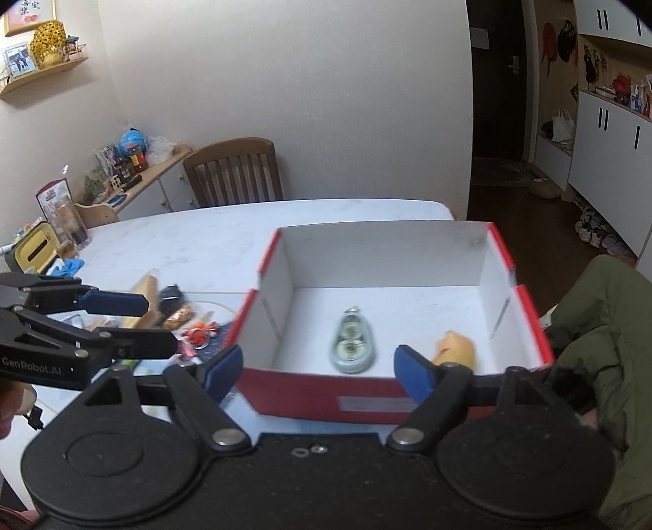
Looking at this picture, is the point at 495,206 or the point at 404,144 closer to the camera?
the point at 404,144

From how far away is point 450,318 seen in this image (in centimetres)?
35.5

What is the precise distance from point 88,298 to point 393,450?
0.206m

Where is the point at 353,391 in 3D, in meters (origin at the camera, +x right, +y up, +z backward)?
(0.026, -0.086, -0.221)

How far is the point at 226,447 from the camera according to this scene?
0.053 m

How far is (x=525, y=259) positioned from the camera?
1.442m

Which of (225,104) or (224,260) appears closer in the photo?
(224,260)

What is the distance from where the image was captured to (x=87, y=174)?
90.9 cm

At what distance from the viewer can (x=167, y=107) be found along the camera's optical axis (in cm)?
110.2

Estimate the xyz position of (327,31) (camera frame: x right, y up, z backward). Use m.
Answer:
(0.028, 0.935, -0.860)

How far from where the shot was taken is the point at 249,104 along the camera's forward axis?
108.9 cm

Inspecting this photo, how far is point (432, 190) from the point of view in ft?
4.119

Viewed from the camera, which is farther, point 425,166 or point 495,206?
point 495,206

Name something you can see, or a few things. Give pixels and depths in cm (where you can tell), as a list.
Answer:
- white table (203, 240): 59.8 cm
- olive-green garment (603, 326)
- toy (456, 346): 27.0 cm

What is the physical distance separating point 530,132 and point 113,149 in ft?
10.453

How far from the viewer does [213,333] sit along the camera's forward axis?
1.289ft

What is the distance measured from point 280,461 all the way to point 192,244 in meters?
0.617

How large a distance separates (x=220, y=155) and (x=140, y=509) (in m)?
1.349
